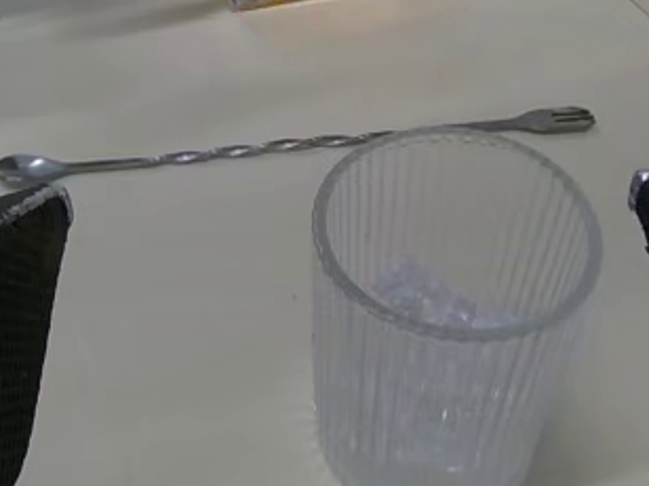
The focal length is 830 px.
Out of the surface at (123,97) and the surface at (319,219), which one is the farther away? Of the surface at (123,97) and the surface at (319,219), the one farther from the camera is the surface at (123,97).
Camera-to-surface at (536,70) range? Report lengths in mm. Looking through the camera, the surface at (536,70) is about 386 mm away.
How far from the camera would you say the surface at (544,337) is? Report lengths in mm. From the look of it, the surface at (544,337) is 183 mm from the camera.
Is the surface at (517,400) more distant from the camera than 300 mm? no
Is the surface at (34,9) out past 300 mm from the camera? yes
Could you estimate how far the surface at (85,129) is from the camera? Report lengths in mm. The estimated depth of the surface at (85,129) from the camera is 353 mm.
